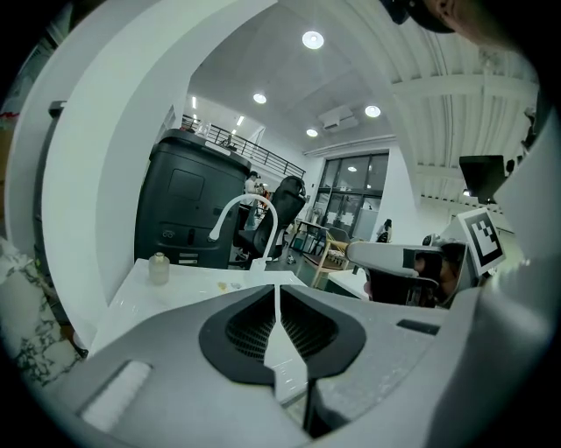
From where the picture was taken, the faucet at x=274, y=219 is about 487 mm away.
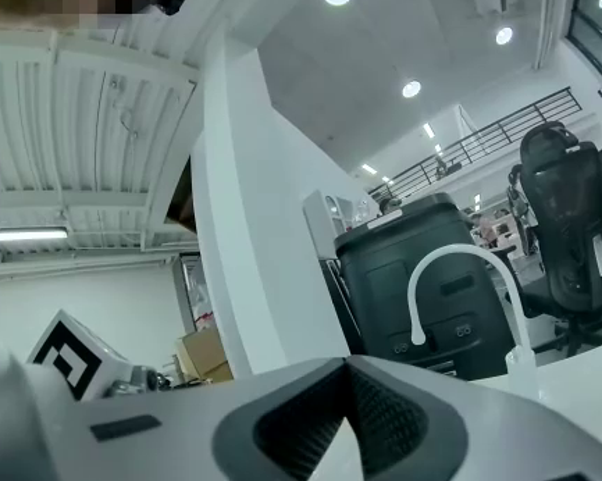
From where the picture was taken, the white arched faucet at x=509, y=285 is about 237 mm away.
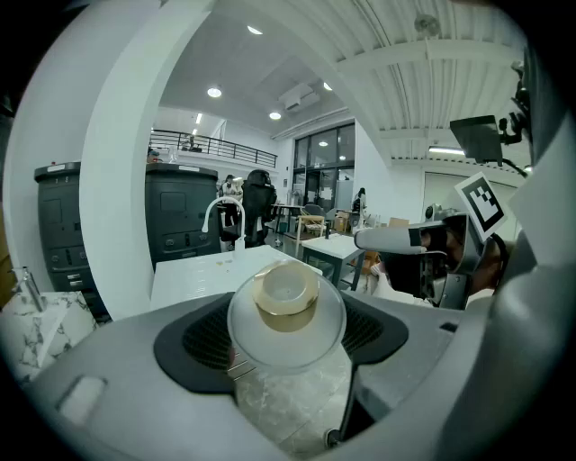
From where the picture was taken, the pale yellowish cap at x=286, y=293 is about 77 mm away.
